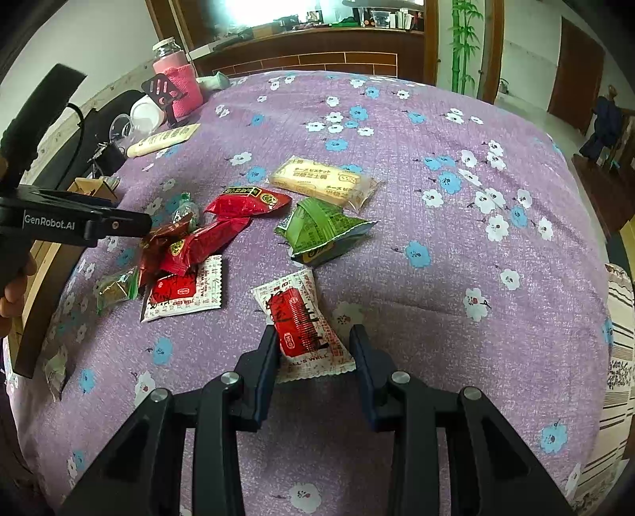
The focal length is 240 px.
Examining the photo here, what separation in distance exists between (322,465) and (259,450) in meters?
0.034

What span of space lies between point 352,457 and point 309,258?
0.113 metres

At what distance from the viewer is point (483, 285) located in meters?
0.129

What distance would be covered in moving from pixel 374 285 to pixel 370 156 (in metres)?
0.133

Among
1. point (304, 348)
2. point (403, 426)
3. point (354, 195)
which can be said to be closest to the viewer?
point (403, 426)

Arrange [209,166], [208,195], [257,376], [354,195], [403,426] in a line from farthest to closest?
[209,166], [208,195], [354,195], [257,376], [403,426]

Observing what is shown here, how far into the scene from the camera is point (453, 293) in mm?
131

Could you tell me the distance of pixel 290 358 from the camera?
0.104 m

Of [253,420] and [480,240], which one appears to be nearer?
[253,420]

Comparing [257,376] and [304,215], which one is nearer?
[257,376]

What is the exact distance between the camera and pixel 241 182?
8.39 inches

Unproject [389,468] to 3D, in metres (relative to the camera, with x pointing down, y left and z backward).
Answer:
(0.100, -0.038, -0.087)

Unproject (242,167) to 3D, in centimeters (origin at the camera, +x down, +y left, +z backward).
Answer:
(-10.2, 7.3, -22.6)

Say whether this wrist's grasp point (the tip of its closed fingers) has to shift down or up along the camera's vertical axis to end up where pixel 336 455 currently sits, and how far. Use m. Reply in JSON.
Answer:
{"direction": "down", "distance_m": 0.057}

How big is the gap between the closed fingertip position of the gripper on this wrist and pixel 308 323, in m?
0.022

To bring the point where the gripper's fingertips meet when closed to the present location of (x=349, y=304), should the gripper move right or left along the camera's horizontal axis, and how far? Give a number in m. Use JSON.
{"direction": "right", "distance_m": 0.019}

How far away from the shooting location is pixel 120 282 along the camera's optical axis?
6.12 inches

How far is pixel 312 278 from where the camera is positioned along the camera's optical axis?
141mm

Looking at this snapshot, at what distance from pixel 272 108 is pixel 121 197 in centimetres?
25.0

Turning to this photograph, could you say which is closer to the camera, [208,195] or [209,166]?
[208,195]

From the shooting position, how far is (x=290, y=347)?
10.6cm

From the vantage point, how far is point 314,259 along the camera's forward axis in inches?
5.65

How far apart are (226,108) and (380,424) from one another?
449mm

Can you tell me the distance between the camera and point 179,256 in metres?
0.150

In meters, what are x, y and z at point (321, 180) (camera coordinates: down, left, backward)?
(-0.069, -0.006, -0.184)

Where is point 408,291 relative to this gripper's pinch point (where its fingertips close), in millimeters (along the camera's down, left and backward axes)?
(-22, -54, -7)

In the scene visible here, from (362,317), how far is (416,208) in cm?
9.4
